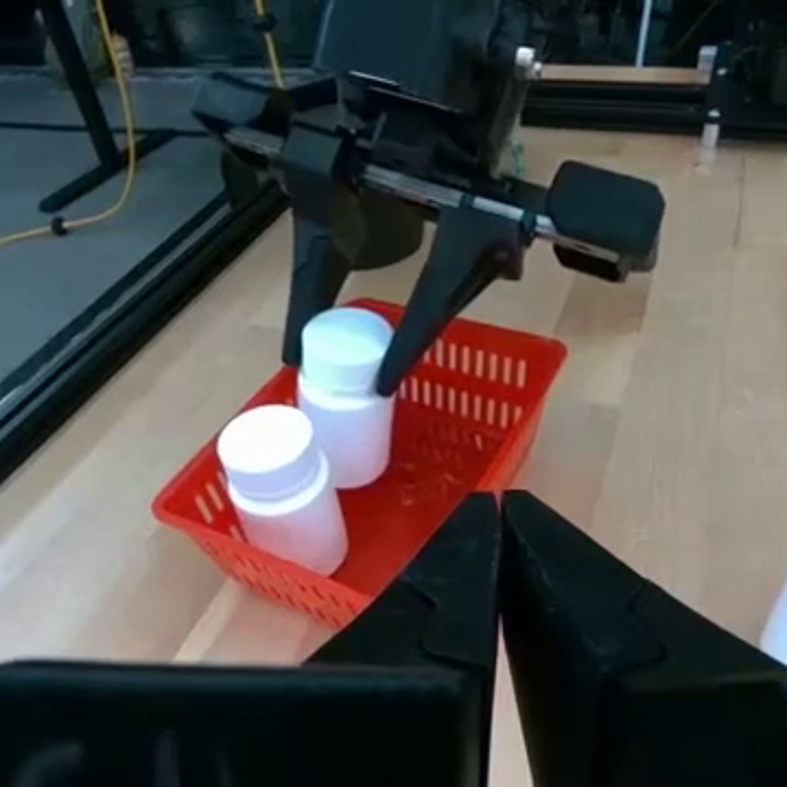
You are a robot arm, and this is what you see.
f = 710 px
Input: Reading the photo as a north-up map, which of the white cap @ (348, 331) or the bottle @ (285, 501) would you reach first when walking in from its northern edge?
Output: The white cap
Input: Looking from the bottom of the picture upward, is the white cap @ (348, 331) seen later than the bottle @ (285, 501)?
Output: Yes
